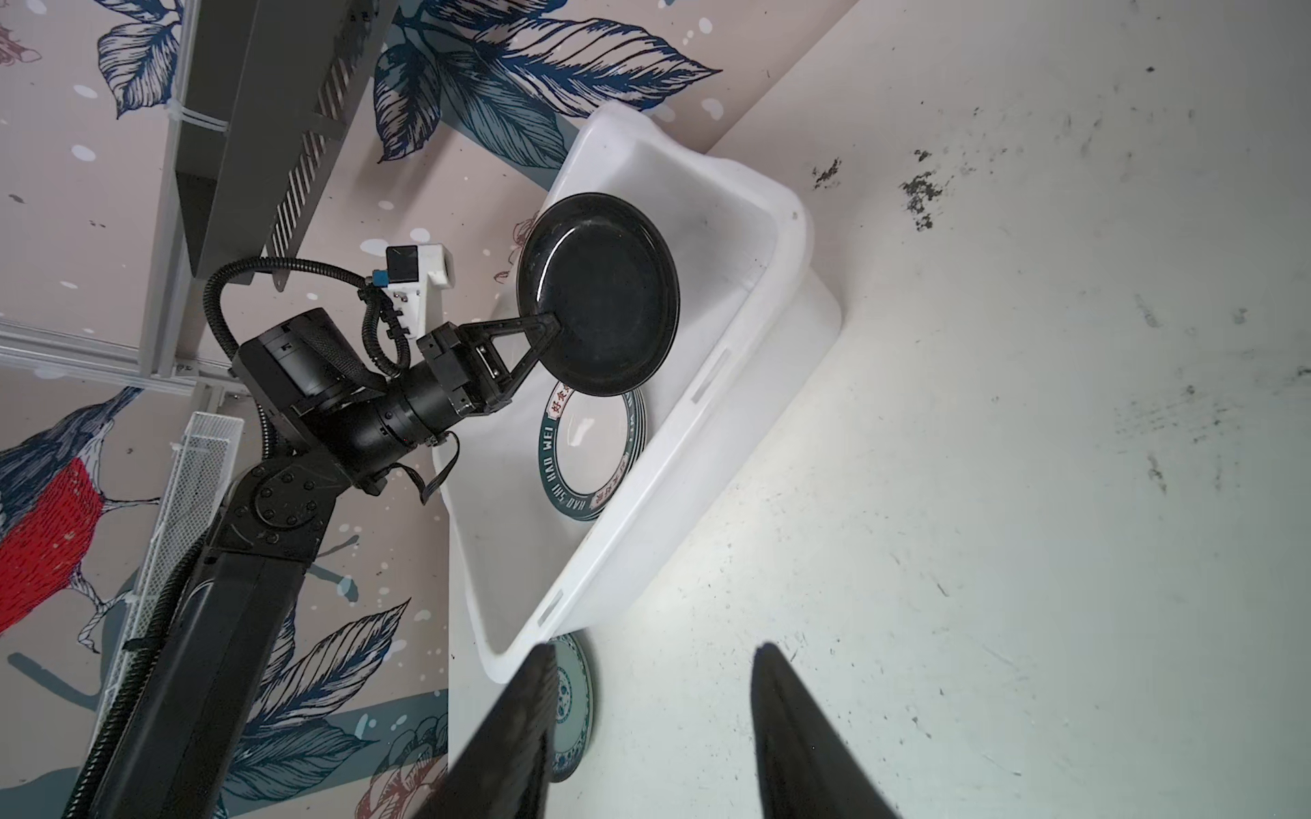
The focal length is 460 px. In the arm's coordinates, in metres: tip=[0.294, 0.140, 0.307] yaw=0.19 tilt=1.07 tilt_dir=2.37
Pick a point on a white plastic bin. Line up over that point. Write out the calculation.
White plastic bin: pixel (712, 377)
Going straight down, the gripper lands at: (984, 602)
Error right in the image ~ -0.087 m
Error up in the image ~ 0.125 m
Image right, in the arm's axes = (cos(yaw), sin(yaw)) = (cos(0.19), sin(0.19)) = (0.982, 0.189)
Image up, in the arm's axes = (-sin(yaw), cos(yaw)) = (-0.189, 0.982)
Move = error right * image right + error up * image up = -0.087 * (0.982, 0.189) + 0.125 * (-0.189, 0.982) = (-0.109, 0.106) m
Target = tip + move = (0.294, 0.140) + (-0.109, 0.106) = (0.185, 0.246) m
Distance to move = sqrt((-0.109)**2 + 0.106**2) = 0.152 m
Lined up already (within 0.02 m)? 0.152 >= 0.02, so no
